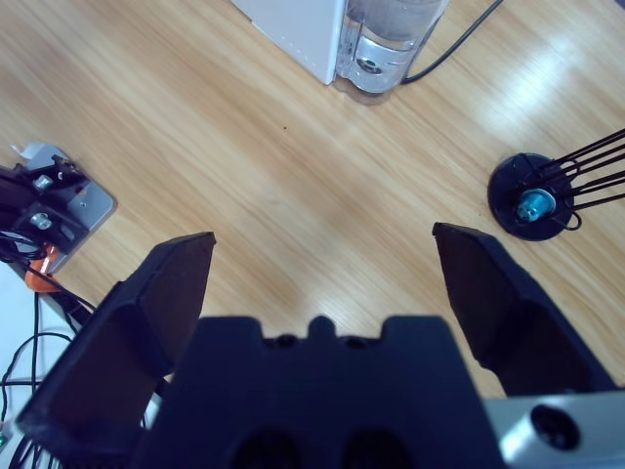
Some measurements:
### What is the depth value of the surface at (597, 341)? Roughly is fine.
approximately 0.35 meters

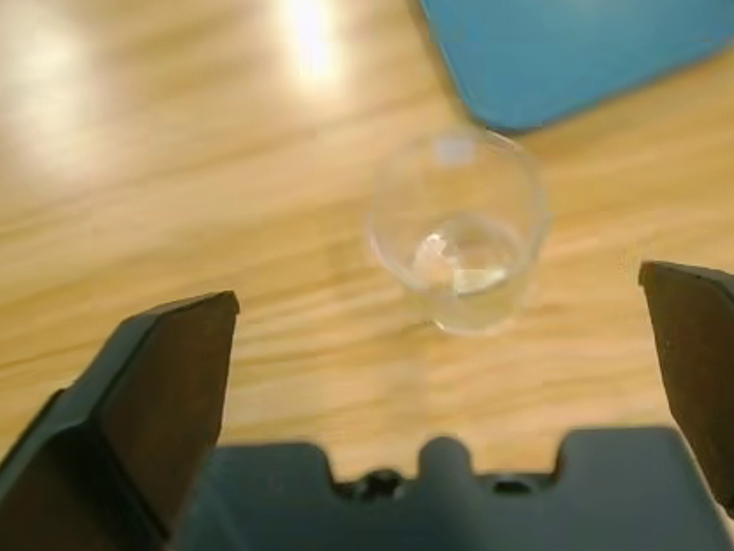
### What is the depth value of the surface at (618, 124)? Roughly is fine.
approximately 0.28 meters

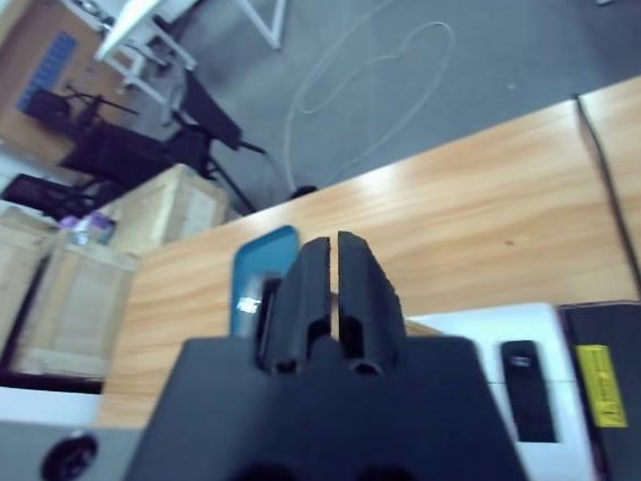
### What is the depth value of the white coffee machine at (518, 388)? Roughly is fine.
approximately 0.16 meters

